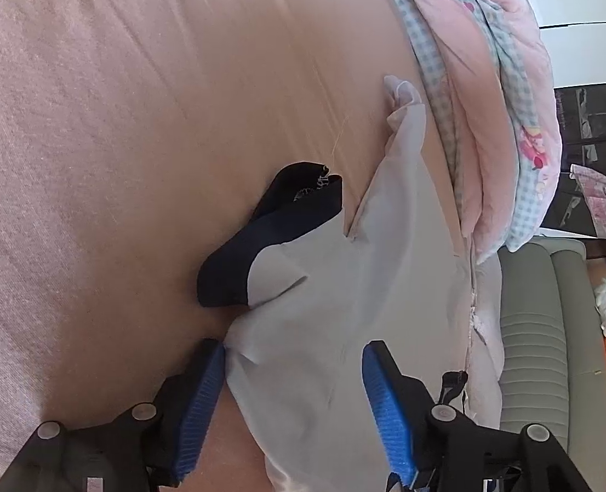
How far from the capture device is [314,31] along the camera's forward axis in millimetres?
228

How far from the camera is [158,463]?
2.29 inches

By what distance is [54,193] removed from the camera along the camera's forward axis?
0.07 m

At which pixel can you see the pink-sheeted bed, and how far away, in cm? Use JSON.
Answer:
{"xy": [77, 102], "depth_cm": 7.7}

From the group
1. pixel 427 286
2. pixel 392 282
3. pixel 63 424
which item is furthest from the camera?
pixel 427 286

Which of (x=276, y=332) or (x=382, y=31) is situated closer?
(x=276, y=332)

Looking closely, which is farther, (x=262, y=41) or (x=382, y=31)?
(x=382, y=31)

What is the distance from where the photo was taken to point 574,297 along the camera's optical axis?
47.00 inches

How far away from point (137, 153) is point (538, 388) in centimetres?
136.8

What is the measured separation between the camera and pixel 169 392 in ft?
0.26

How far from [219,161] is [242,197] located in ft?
0.06

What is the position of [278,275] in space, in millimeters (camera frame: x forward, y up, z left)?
(123, -11, 9)

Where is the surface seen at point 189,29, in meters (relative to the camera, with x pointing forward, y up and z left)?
(0.119, 0.095, 0.048)

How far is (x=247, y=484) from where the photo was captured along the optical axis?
114mm

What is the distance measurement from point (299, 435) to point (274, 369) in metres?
0.04

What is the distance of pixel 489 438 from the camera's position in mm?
63

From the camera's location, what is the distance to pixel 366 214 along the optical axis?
0.23 metres

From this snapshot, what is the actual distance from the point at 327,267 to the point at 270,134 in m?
0.07
